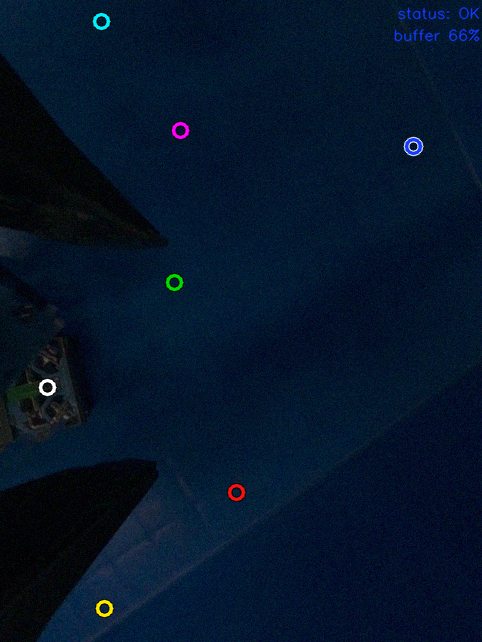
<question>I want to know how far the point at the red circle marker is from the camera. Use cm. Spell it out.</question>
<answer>Eighteen centimetres.</answer>
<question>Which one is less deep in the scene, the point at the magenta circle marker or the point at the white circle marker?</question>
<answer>The point at the white circle marker.</answer>
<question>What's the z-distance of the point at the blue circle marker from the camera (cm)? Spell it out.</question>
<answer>Twenty centimetres.</answer>
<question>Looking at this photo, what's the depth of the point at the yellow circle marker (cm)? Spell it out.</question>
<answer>Seventeen centimetres.</answer>
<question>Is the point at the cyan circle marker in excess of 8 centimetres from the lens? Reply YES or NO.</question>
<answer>YES.</answer>
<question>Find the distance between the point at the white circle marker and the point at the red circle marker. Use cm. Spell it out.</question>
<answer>Nine centimetres.</answer>
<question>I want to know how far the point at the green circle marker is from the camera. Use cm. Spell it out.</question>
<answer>Seventeen centimetres.</answer>
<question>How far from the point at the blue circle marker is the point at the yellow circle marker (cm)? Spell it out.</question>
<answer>Twenty-six centimetres.</answer>
